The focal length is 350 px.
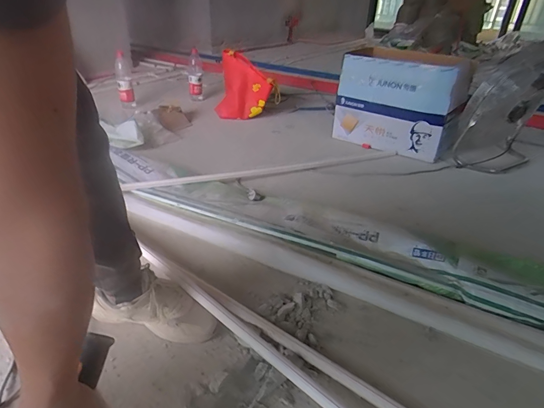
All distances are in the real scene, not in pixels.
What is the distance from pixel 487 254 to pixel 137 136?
4.595ft

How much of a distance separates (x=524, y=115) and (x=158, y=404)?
1751mm

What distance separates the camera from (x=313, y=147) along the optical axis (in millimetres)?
1903

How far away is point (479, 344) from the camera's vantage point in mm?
755

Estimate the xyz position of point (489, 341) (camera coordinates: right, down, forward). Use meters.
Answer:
(0.463, 0.293, 0.753)

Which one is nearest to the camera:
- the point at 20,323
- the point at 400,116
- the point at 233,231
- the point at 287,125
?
the point at 20,323

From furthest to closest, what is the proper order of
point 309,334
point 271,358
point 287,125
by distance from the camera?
point 287,125 > point 309,334 > point 271,358

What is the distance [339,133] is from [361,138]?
0.397 feet

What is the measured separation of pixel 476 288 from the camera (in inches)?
32.54

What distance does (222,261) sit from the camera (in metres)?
0.989

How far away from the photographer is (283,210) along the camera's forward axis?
113.8cm

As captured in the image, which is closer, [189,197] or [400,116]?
[189,197]

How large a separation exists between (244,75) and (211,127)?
1.212 ft

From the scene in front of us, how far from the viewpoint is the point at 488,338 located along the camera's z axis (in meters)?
0.758

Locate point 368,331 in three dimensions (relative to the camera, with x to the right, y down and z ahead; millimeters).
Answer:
(212, 281, 780)

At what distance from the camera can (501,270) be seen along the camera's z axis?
0.867m

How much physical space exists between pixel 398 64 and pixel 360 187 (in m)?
0.563

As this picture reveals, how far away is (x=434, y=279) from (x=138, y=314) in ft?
2.276

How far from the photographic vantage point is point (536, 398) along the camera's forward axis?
2.148 ft

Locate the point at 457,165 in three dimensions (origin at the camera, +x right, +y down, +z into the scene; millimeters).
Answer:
(814, -170, 1554)

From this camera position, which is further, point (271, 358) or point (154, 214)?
point (154, 214)

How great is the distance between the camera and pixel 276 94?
2165 mm

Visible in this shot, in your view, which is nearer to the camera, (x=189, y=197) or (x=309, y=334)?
(x=309, y=334)
